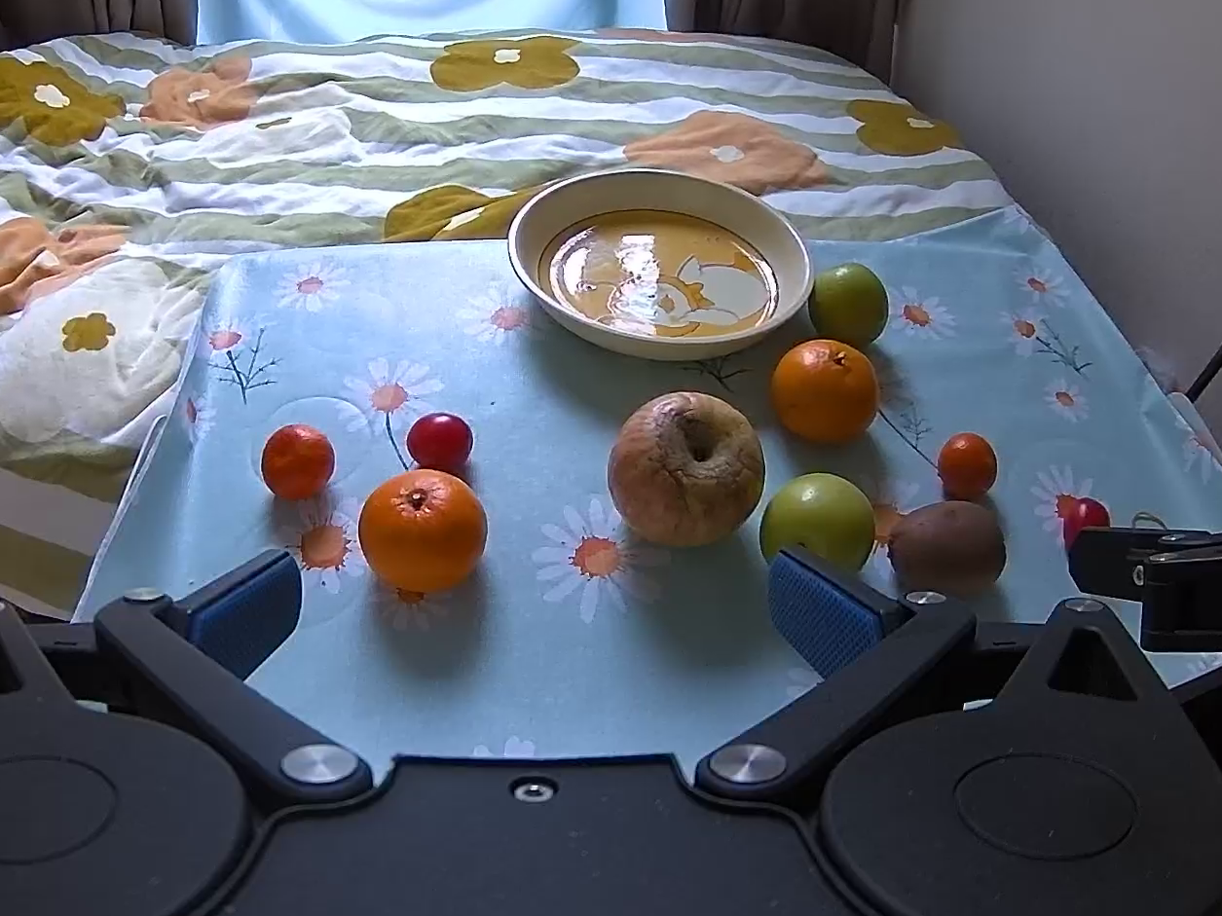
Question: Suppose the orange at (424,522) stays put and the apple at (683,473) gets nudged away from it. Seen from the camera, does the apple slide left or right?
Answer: right

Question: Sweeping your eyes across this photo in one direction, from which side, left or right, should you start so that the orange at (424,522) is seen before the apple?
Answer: left

